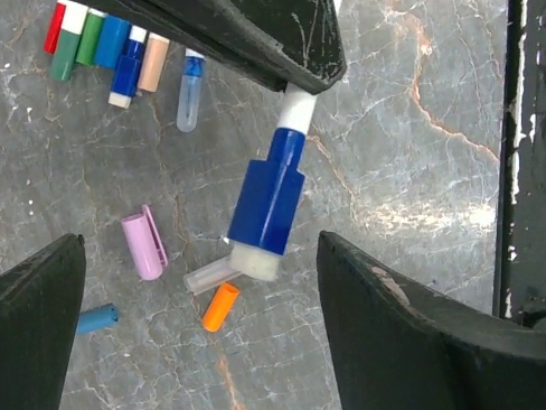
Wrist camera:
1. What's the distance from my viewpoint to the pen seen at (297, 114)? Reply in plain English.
The pen seen at (297, 114) sits about 0.133 m away.
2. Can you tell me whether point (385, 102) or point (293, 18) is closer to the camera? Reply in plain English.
I'd say point (293, 18).
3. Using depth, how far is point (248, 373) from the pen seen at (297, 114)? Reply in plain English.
It comes to 0.234 m.
